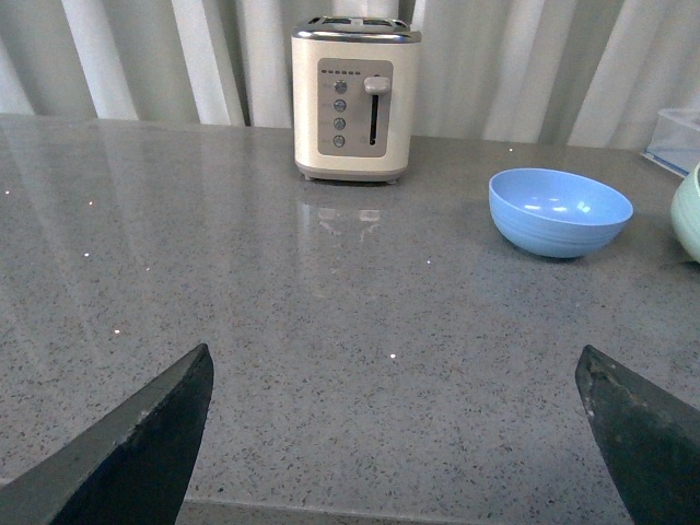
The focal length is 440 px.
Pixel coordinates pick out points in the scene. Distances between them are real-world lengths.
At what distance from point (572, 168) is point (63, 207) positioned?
700 millimetres

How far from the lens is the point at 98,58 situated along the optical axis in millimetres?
745

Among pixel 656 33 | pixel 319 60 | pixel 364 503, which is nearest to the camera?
pixel 364 503

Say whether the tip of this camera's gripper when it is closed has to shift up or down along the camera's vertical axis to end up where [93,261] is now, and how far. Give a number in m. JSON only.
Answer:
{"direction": "up", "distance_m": 0.028}

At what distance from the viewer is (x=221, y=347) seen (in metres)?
0.311

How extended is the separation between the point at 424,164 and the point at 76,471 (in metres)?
0.642

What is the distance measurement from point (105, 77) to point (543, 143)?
0.787 metres

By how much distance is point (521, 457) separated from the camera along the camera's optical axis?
0.244 m

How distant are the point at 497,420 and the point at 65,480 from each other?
250 millimetres

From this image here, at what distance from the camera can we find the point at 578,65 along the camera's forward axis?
2.397ft

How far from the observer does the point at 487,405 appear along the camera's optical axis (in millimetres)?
274

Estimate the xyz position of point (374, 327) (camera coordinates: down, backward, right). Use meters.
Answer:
(0.045, -0.334, 0.019)

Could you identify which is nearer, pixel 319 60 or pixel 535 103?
pixel 319 60

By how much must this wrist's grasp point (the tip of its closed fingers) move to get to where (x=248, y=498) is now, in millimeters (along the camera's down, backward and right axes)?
(95, -119, -60)

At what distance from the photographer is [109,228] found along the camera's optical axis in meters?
0.454

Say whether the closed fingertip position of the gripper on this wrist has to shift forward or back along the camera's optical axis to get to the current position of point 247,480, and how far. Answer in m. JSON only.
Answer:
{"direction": "forward", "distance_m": 0.126}

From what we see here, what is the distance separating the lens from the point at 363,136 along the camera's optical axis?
1.712ft

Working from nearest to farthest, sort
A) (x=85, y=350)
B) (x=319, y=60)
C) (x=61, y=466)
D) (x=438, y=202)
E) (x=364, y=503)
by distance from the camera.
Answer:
(x=61, y=466) < (x=364, y=503) < (x=85, y=350) < (x=319, y=60) < (x=438, y=202)

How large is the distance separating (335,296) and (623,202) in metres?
0.294

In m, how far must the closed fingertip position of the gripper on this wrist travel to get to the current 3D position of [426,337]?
0.232

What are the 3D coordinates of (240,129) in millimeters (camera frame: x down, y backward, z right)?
(-250, -781, -197)

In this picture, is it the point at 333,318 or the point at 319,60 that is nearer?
the point at 333,318

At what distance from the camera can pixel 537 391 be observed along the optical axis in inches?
11.26

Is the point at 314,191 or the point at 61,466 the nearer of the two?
the point at 61,466

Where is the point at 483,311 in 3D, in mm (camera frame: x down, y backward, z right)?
(34, -357, 110)

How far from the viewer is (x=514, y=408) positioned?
274mm

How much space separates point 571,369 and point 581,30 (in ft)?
2.099
